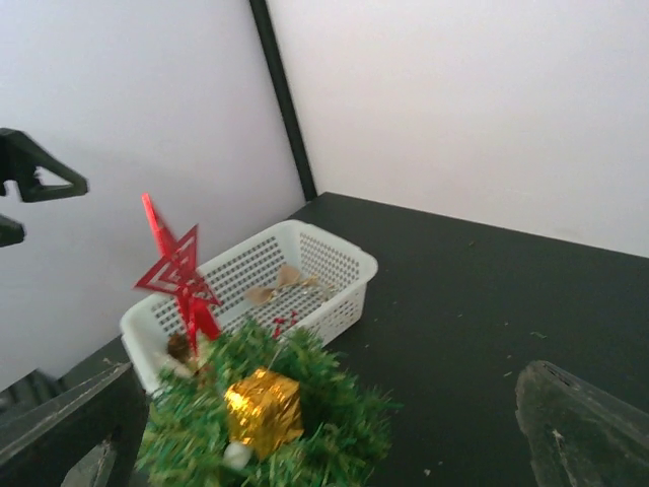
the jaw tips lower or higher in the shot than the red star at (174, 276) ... lower
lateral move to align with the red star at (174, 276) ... left by 9 cm
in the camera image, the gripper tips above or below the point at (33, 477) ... above
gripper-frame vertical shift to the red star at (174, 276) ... down by 4 cm
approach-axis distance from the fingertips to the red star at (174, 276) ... 12 cm
